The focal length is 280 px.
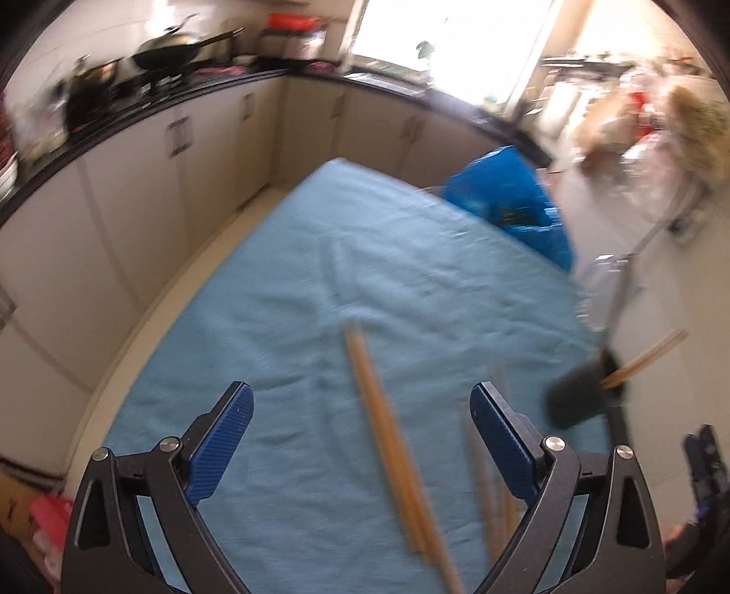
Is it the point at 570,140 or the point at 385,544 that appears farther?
the point at 570,140

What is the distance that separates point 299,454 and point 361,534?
0.289 ft

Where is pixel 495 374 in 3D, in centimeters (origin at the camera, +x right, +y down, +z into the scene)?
(16.2, 8.4, 30.7)

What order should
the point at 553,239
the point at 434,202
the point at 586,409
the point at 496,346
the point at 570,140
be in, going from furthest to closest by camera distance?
1. the point at 570,140
2. the point at 553,239
3. the point at 434,202
4. the point at 496,346
5. the point at 586,409

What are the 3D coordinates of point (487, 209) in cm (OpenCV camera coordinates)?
(36.4, -27.9, 72.6)

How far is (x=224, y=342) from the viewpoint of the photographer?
0.795 feet

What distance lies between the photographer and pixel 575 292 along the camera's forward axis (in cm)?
49.4

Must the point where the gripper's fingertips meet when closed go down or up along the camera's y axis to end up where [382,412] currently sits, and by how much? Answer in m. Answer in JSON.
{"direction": "down", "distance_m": 0.063}

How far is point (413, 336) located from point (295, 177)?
1.56 metres

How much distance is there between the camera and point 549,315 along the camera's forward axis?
411mm

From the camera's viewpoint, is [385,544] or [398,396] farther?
[398,396]

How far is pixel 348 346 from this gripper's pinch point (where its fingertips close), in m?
0.15

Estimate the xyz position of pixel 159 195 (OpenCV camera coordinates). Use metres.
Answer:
(-0.707, -0.383, 0.734)

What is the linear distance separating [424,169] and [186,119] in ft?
3.75

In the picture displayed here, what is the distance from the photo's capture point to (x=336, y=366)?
0.862 feet

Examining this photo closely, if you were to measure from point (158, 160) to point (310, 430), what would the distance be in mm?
952

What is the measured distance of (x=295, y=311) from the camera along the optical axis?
286 mm

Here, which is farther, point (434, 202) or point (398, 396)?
point (434, 202)

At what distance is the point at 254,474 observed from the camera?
0.18m

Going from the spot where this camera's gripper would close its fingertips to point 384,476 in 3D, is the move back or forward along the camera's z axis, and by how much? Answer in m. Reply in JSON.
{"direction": "forward", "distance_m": 0.079}

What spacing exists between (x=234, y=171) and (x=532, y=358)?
139.1 cm

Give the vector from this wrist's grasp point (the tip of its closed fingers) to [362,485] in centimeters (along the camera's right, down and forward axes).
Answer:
(0.0, 11.6, 7.0)

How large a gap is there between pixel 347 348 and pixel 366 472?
0.399ft

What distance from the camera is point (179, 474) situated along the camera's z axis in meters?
0.06

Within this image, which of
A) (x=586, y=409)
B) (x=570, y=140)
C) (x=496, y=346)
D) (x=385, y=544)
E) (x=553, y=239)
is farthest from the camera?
(x=570, y=140)

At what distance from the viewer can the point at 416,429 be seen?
0.24 metres

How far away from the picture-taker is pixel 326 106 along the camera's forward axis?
1.18m
